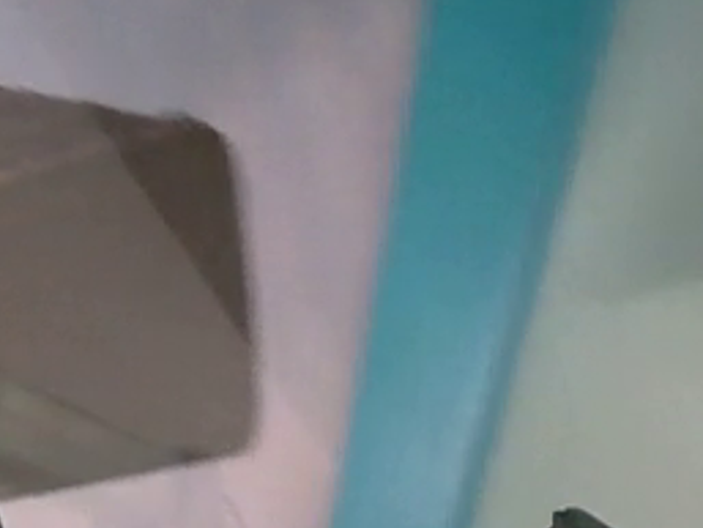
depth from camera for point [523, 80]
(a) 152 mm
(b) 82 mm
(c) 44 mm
(a) 152 mm
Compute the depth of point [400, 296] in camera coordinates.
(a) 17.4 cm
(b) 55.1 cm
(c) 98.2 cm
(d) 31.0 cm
(a) 17.4 cm
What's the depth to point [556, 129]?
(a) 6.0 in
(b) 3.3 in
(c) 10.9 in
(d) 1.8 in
(a) 6.0 in
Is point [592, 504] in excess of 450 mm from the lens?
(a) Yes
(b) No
(b) No
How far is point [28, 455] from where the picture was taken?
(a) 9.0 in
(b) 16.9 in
(a) 9.0 in
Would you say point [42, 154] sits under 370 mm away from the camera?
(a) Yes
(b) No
(a) Yes
